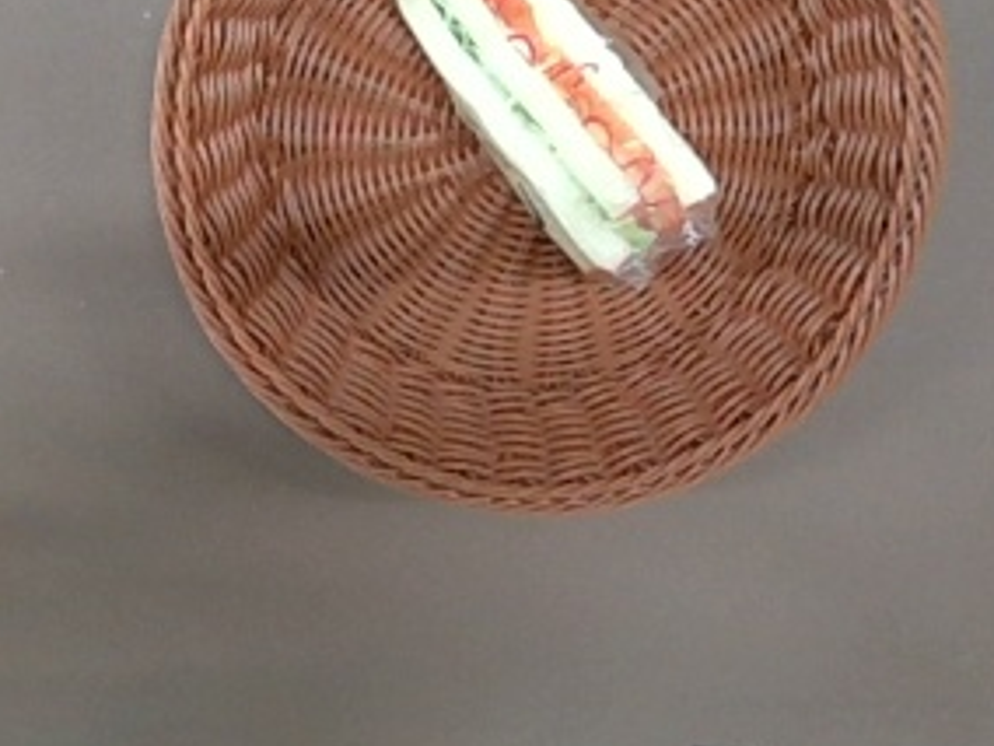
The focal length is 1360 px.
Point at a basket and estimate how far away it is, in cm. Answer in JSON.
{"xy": [362, 260], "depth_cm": 56.0}
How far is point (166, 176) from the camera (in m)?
0.506
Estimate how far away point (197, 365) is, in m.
0.585
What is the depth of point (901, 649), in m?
0.621
